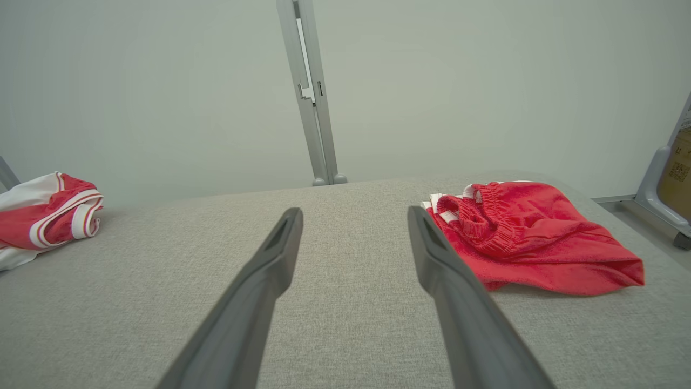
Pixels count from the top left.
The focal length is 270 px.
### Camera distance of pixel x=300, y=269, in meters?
It's about 0.275 meters away.

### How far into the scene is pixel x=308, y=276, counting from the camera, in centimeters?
Looks like 26.7 centimeters.

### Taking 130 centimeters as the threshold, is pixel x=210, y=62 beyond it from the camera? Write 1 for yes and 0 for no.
0

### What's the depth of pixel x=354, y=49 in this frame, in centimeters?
That's 58.3 centimeters.

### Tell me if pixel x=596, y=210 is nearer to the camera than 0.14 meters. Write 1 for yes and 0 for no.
0

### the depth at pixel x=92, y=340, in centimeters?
22.9 centimeters from the camera.

